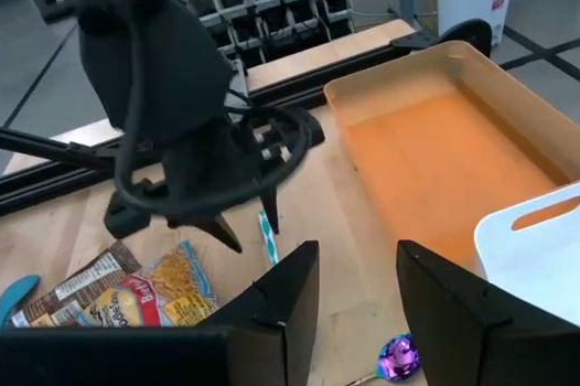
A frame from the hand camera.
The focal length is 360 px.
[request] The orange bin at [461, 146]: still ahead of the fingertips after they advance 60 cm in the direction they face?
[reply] No
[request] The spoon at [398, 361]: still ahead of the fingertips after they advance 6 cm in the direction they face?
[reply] Yes
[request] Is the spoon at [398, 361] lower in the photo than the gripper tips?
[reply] Yes.
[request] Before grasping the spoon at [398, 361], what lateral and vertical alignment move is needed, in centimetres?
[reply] Slide 5 cm to the right and 15 cm down.
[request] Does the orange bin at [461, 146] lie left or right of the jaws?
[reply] The answer is right.
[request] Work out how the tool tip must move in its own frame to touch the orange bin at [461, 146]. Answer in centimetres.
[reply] In the end effector's own frame, reaching the orange bin at [461, 146] takes a move of 15 cm to the right, 4 cm down and 31 cm forward.
